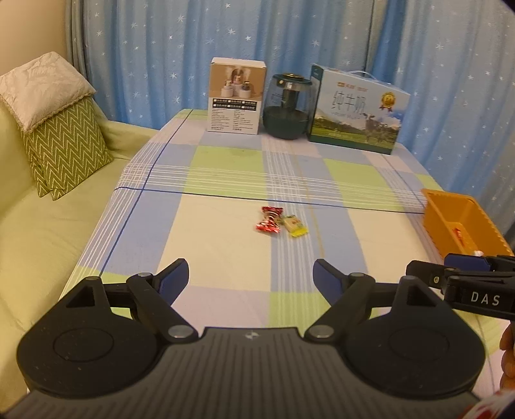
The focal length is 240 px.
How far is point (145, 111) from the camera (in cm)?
107.2
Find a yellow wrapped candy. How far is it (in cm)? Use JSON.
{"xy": [294, 226], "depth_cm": 35.5}
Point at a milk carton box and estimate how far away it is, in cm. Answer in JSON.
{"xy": [357, 111], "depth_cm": 55.9}
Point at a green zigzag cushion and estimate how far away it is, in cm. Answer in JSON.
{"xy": [64, 145], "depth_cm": 77.6}
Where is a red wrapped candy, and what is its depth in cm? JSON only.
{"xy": [269, 220], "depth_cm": 35.2}
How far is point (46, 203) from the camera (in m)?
0.765
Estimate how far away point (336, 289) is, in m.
0.102
